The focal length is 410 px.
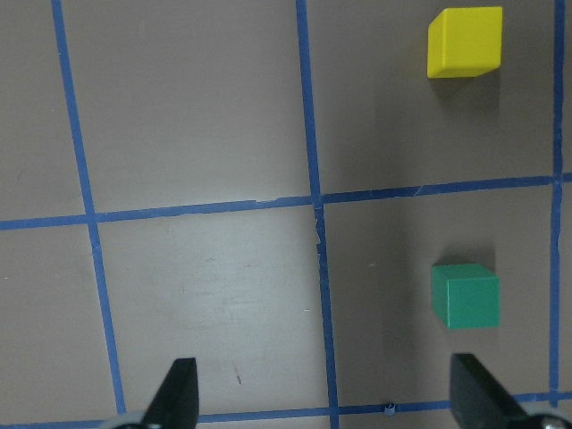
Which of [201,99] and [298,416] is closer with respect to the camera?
[201,99]

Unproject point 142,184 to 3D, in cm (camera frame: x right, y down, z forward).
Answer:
(-15.1, -3.3, 43.1)

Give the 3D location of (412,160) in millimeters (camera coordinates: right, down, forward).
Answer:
(125, -56, 418)

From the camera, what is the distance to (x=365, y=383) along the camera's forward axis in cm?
45.7

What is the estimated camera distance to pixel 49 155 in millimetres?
429

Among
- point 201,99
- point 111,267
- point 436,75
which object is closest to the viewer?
point 436,75

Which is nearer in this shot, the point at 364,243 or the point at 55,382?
the point at 364,243

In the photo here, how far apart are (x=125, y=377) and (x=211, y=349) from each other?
4.12 inches

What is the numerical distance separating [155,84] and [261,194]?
0.498ft

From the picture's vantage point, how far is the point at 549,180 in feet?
1.365

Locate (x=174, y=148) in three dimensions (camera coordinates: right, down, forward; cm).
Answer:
(-11.6, -6.9, 42.4)

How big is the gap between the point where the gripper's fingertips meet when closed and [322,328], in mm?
296

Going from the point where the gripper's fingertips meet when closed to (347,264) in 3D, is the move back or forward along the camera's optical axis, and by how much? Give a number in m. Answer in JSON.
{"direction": "forward", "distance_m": 0.276}

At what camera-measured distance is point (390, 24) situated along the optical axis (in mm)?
398

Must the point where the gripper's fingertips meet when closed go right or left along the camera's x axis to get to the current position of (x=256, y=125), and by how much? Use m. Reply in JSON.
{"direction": "left", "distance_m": 0.045}

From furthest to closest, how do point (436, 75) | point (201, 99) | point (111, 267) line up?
point (111, 267)
point (201, 99)
point (436, 75)

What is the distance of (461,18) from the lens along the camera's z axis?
1.150ft

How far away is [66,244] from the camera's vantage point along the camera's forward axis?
0.443 metres

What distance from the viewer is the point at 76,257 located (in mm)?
445

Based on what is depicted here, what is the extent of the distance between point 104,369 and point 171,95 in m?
0.311

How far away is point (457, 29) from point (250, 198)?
243 mm

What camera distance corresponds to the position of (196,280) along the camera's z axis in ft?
1.460

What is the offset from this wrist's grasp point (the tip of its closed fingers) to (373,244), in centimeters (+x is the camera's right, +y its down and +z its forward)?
(7.6, -2.8, 27.2)

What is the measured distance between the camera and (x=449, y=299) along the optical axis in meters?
0.389

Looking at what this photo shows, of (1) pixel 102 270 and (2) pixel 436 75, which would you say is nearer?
(2) pixel 436 75

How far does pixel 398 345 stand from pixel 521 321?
0.132 meters

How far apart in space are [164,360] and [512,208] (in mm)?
404
